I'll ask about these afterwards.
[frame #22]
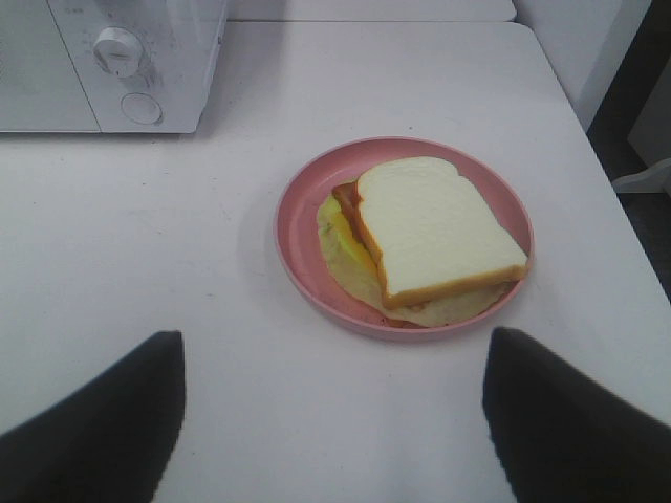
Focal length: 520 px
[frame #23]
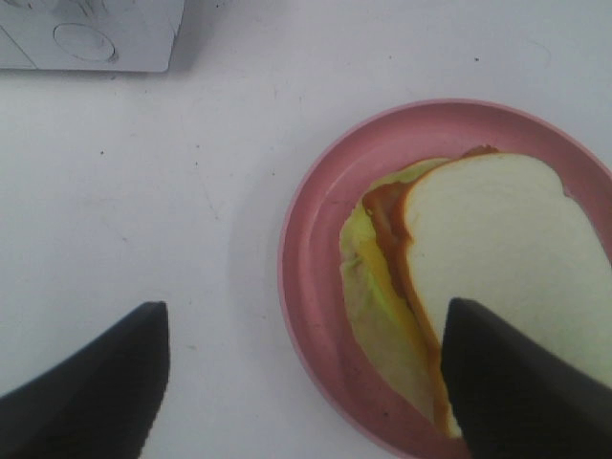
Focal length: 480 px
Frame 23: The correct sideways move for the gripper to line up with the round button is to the left.
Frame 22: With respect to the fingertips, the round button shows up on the left side of the frame.
